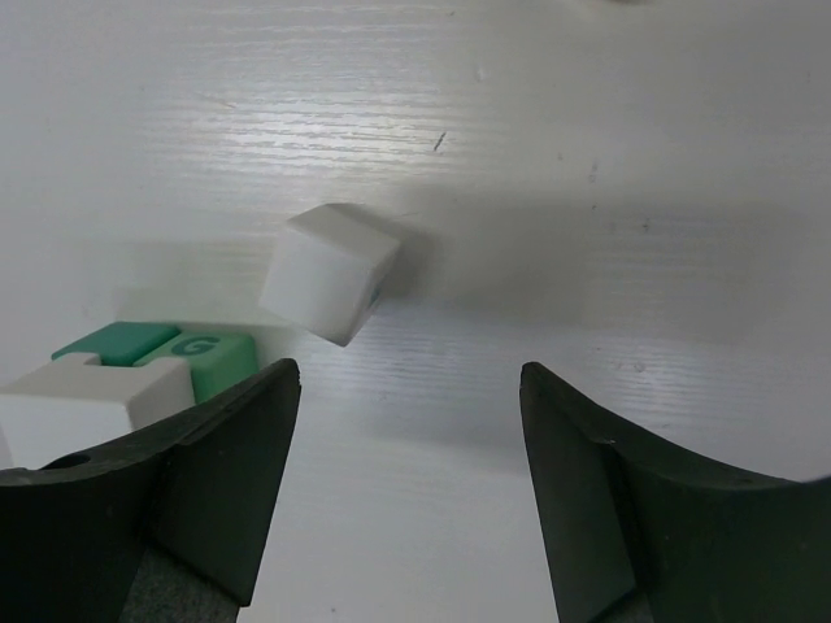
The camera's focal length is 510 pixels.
Query: If you push the teal-green cube at pixel 221,357 sideways from its right side, as seen from the camera, does it move toward the gripper or away from the gripper?
A. toward the gripper
B. away from the gripper
Result: B
Query: Counting pixel rows from the top of the image, which of the teal-green cube at pixel 221,357 or the plain white cube at pixel 333,260 has the higher row index?
A. the plain white cube
B. the teal-green cube
Result: B
Query: Working up from the photo's lower edge, would the teal-green cube at pixel 221,357 be met sooner than the plain white cube at pixel 333,260?
A. no
B. yes
Result: B
Query: If the gripper moved sideways into the teal-green cube at pixel 221,357, which side of the gripper, right or left, would trail behind the contact, as the camera sees it?
A. right
B. left
Result: A
